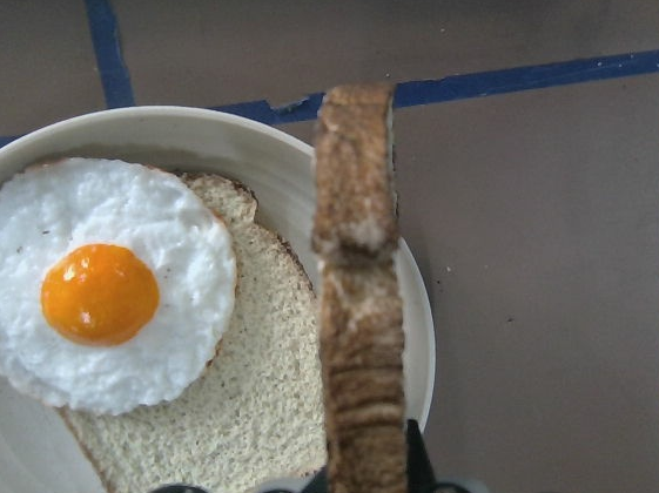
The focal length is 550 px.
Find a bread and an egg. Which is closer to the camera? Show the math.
Bread: at (355, 231), depth ≈ 10.2 cm
Egg: at (99, 267), depth ≈ 17.7 cm
Depths: 10.2 < 17.7
Closer: bread
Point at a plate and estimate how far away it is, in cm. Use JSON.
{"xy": [28, 484], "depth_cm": 20.8}
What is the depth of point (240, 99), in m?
0.21
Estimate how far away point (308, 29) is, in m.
0.21
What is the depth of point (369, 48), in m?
0.22
